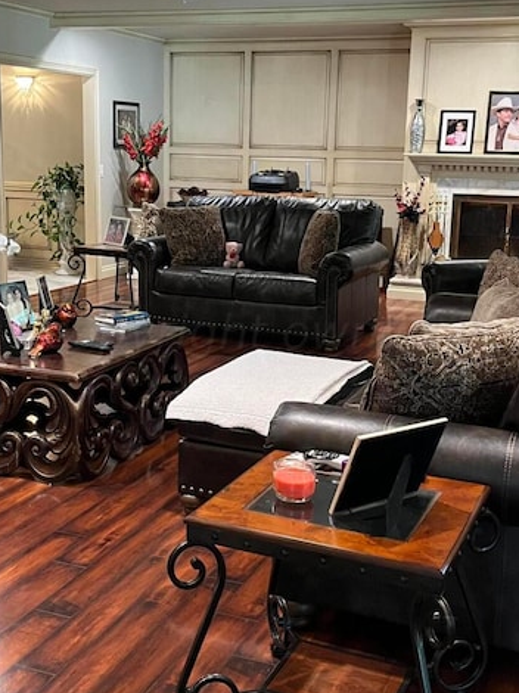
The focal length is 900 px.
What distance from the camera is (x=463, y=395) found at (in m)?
2.56

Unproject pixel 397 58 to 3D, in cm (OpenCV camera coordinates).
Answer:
(144, -303, 943)

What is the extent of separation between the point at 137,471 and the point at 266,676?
166 cm

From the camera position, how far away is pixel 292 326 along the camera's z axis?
6.39 m

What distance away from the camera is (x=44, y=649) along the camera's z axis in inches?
101

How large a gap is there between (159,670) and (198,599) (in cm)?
39

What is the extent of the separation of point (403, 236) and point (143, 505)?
5.73m

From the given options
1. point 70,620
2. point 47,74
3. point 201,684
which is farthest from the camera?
point 47,74

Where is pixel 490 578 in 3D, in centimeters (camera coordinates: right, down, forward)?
(61, 61, 240)

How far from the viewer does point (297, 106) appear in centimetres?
995

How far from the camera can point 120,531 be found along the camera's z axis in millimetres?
3363

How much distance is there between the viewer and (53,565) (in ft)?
10.1

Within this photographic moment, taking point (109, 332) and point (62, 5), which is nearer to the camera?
point (109, 332)

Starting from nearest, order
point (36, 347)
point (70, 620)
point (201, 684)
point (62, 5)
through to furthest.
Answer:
point (201, 684) → point (70, 620) → point (36, 347) → point (62, 5)

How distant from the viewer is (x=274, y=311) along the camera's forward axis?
641 cm

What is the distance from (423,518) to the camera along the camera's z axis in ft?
6.72

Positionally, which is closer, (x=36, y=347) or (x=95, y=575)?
(x=95, y=575)

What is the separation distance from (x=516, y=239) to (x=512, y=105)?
1.22 meters

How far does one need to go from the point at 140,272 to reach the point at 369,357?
1898 millimetres

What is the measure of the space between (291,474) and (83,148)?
8.23 metres

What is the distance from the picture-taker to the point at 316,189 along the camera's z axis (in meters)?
10.0

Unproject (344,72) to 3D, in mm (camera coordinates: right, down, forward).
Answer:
(910, -2946, 9670)

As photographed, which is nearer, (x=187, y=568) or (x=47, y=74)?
(x=187, y=568)
